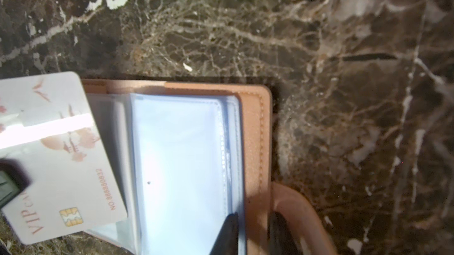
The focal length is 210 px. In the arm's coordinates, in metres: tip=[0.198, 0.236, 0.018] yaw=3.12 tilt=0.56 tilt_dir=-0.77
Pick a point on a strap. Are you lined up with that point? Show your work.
Strap: at (305, 222)
Going straight down, the gripper lands at: (250, 224)
Gap right in the picture ≈ 0.023 m
Gap up in the picture ≈ 0.004 m
Picture right, in the arm's axes = (cos(yaw), sin(yaw)) = (cos(3.12), sin(3.12)) = (-1.000, 0.022)
Picture up, in the arm's axes = (-sin(yaw), cos(yaw)) = (-0.022, -1.000)
Move = gap right × picture right + gap up × picture up = 0.023 × (-1.000, 0.022) + 0.004 × (-0.022, -1.000) = (-0.023, -0.003) m
New position = tip + move = (0.198, 0.236) + (-0.023, -0.003) = (0.175, 0.233) m
Distance to move = √((-0.023)² + (-0.003)²) = 0.023 m
Lined up (within 0.02 m)? 0.023 ≥ 0.02, so no
